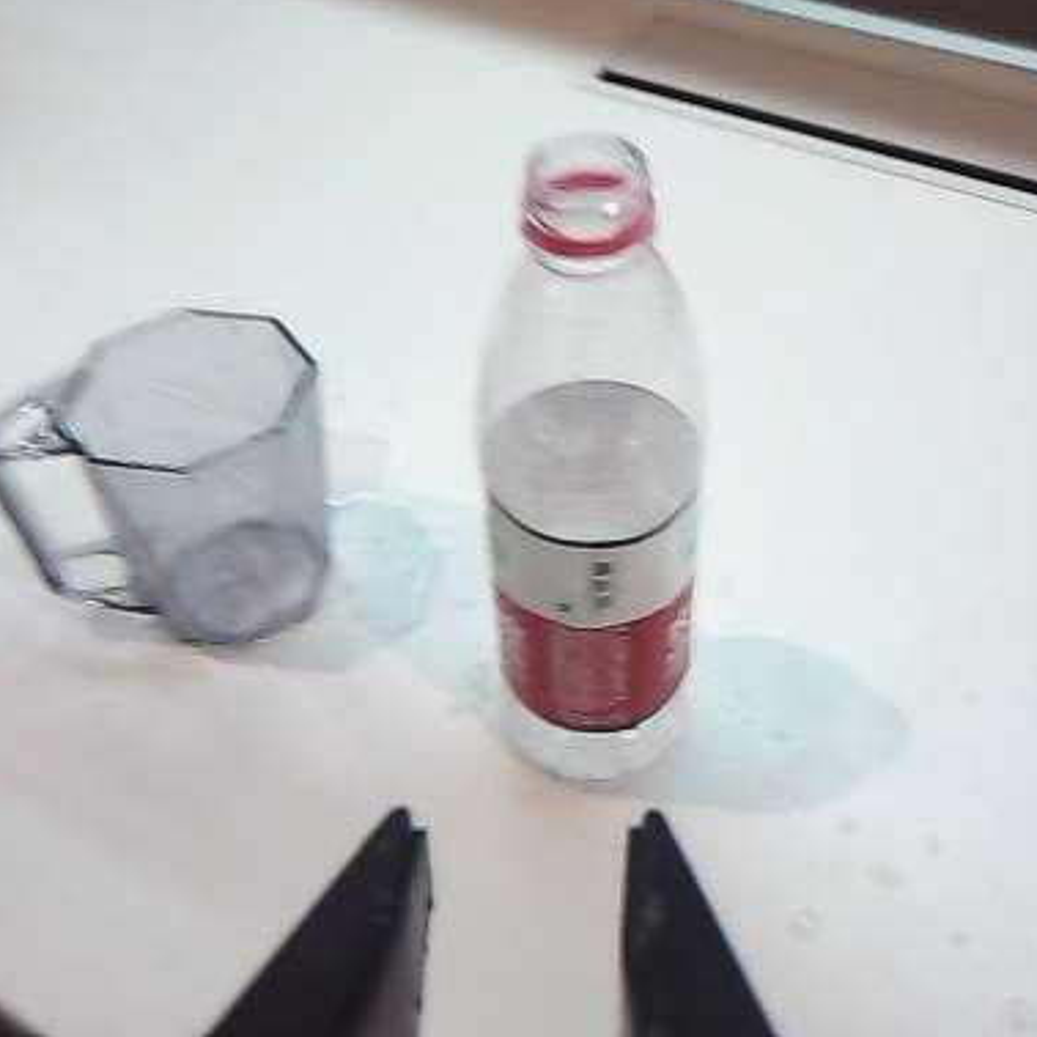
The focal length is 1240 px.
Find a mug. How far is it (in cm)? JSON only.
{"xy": [187, 412], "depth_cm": 44.0}
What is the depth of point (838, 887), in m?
0.388
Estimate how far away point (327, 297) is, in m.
0.612
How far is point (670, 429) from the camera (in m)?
0.324
